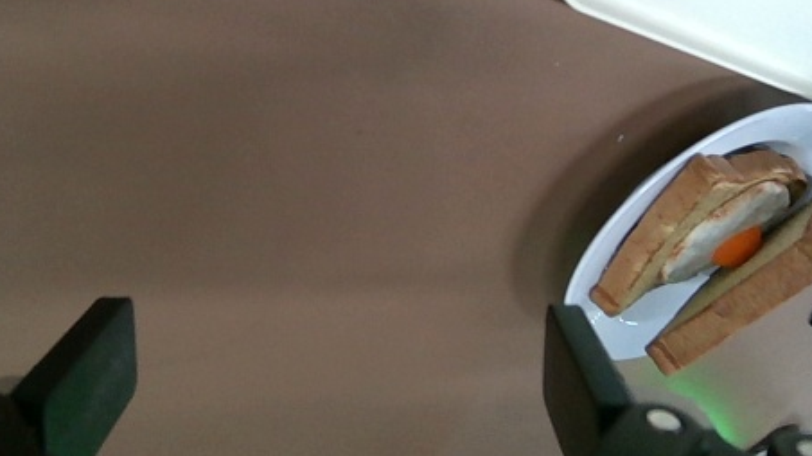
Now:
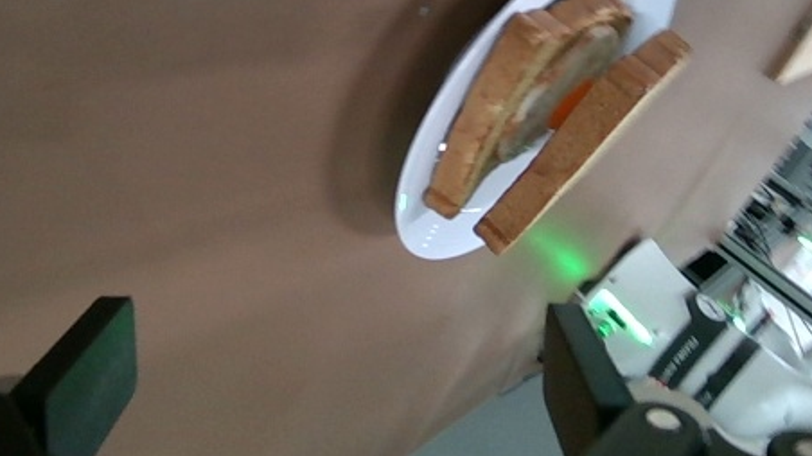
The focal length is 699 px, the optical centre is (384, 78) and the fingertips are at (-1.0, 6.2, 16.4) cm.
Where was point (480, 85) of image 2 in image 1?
[658, 207]
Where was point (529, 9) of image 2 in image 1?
[710, 154]
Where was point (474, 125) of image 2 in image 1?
[647, 240]
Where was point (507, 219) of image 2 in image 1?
[680, 347]
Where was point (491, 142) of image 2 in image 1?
[659, 259]
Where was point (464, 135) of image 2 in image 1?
[636, 246]
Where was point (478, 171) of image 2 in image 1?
[643, 281]
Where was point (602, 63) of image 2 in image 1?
[771, 216]
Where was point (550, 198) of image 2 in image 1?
[724, 338]
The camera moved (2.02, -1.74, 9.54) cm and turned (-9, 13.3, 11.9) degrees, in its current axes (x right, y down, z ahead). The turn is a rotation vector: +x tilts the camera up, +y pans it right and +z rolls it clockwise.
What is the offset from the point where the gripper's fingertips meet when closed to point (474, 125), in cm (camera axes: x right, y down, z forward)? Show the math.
Match in image 1: (647, 240)
Lens distortion: small
With the camera's turn undone = (647, 240) rotated by (9, -13.3, -11.9) degrees = (486, 85)
Shift in y = 85 − 125 = -40 px
Pixels from centre = 85 − 78 = 7 px
Depth = (focal length × move down − pixels from centre × move ahead) / shift = (699 × (-1.74) − 7 × 9.54) / (-40) = (-1216.26 − 66.78) / (-40) = -1283.04 / (-40) = 32.1 cm
Right of the camera = (x − centre x) × depth / focal length = (474 − 384) × 32.1 / 699 = 4.1 cm
Down from the camera = (y − centre y) × depth / focal length = (125 − 78) × 32.1 / 699 = 2.2 cm
Offset = (right, down, depth) − fingertips = (4.1, 2.2, 32.1) − (-1.0, 6.2, 16.4) = (5.1, -4.0, 15.7) cm
Would the fingertips close on that exact spot? no
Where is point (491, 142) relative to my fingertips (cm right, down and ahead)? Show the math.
Match in image 1: (659, 259)
Lens distortion: small
With the camera's turn undone = (659, 259) rotated by (9, -13.3, -11.9) degrees = (499, 99)
Shift in y = 99 − 142 = -43 px
Pixels from centre = 99 − 78 = 21 px
Depth = (focal length × move down − pixels from centre × move ahead) / shift = (699 × (-1.74) − 21 × 9.54) / (-43) = (-1216.26 − 200.34) / (-43) = -1416.6 / (-43) = 32.9 cm
Right of the camera = (x − centre x) × depth / focal length = (491 − 384) × 32.9 / 699 = 5.0 cm
Down from the camera = (y − centre y) × depth / focal length = (142 − 78) × 32.9 / 699 = 3.0 cm
Offset = (right, down, depth) − fingertips = (5.0, 3.0, 32.9) − (-1.0, 6.2, 16.4) = (6.0, -3.2, 16.5) cm
Would the fingertips close on that exact spot? no
